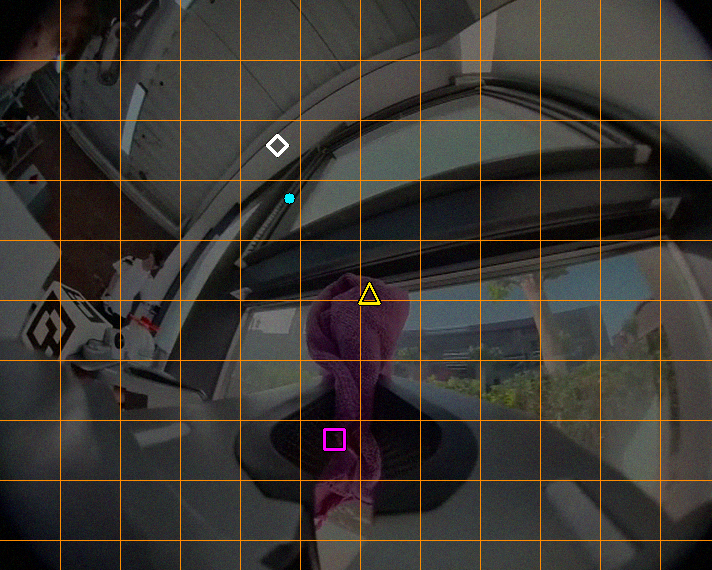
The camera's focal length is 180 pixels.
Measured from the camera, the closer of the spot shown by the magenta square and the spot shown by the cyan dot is the spot shown by the magenta square.
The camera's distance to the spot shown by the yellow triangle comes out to 108 mm.
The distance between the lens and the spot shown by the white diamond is 1496 mm.
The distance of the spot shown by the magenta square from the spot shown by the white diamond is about 2152 mm.
